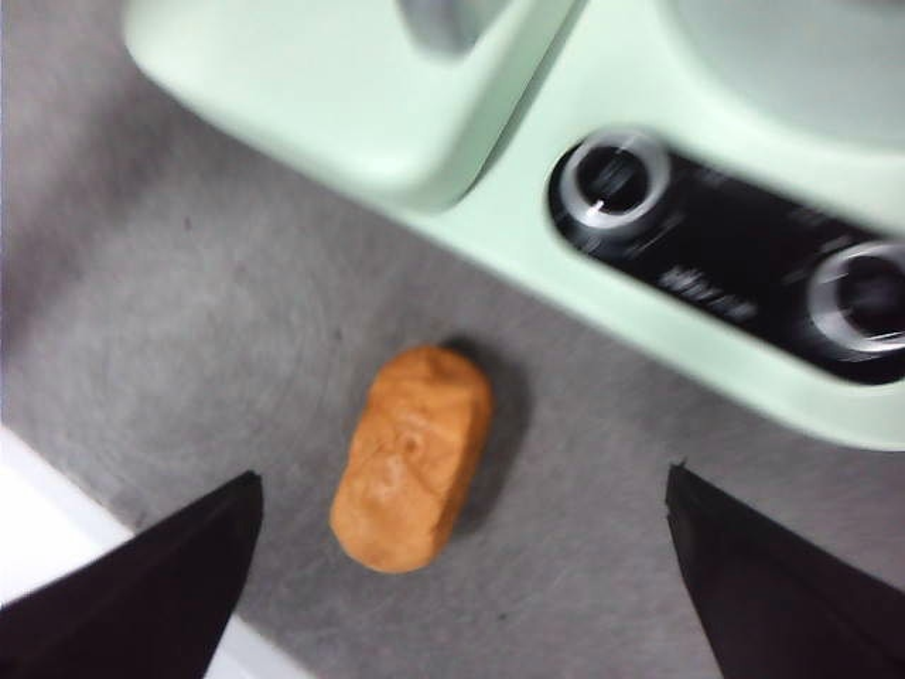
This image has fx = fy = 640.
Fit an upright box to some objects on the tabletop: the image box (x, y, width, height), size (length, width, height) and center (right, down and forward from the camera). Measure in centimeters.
orange toy bread: [329, 347, 163, 226], [8.8, 4.8, 5.0], [-1.1, 4.9, 27.0] cm

